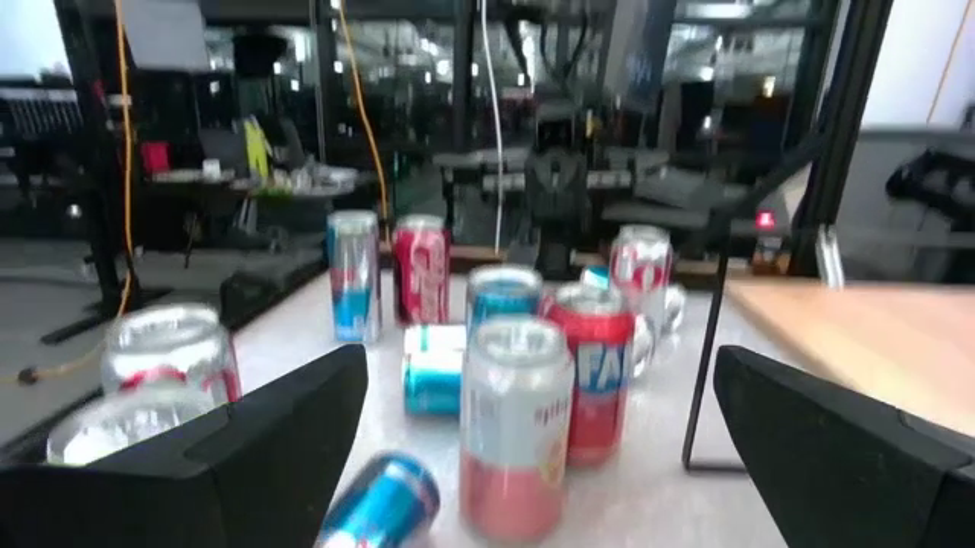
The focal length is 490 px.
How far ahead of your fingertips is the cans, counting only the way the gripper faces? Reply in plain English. It's 118 mm.
